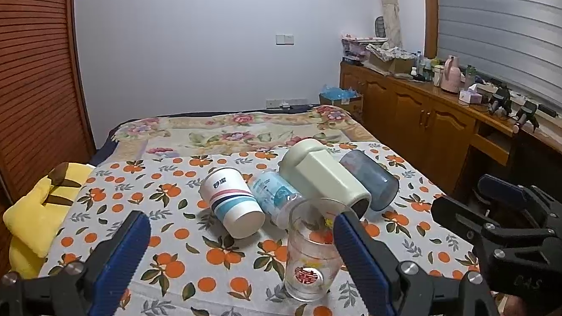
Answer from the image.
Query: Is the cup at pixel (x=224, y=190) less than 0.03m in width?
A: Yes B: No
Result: B
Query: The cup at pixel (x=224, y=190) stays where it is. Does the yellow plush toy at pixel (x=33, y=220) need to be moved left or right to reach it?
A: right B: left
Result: A
